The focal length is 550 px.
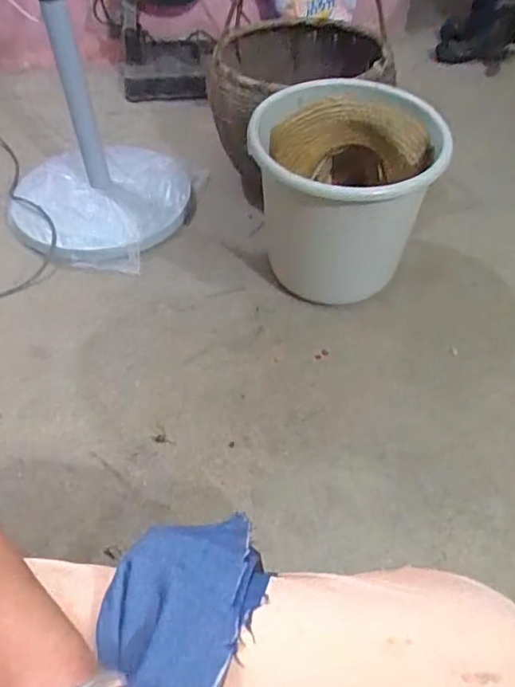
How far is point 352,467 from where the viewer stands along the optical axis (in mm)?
883

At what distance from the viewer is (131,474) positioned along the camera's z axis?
90.0cm

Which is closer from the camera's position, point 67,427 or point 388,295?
point 67,427

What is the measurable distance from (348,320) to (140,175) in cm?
62.3

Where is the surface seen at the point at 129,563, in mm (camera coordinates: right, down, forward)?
(-81, 139, 346)

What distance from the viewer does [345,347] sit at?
3.459 feet

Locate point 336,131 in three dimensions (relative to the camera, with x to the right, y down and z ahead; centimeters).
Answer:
(14.7, -39.3, 101.4)

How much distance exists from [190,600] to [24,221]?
3.619 feet

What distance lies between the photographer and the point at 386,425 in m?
0.927

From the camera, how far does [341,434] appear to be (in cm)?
91.6

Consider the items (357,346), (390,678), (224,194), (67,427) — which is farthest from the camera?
(224,194)

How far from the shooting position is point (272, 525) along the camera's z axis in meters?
0.854

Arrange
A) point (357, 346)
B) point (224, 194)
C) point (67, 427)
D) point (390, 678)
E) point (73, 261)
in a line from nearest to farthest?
point (390, 678) < point (67, 427) < point (357, 346) < point (73, 261) < point (224, 194)

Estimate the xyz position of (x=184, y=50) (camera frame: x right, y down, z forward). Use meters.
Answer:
(-0.227, -0.914, 1.711)

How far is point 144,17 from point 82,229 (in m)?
1.213

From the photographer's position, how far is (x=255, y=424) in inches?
37.48

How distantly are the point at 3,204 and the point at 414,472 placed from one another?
110.7 centimetres

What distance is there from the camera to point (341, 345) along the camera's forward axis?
106.2 centimetres

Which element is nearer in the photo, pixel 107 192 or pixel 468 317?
pixel 468 317

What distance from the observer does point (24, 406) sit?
948mm

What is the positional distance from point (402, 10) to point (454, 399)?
6.956ft

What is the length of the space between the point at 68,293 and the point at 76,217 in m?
0.221

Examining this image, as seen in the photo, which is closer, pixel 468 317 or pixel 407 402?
pixel 407 402
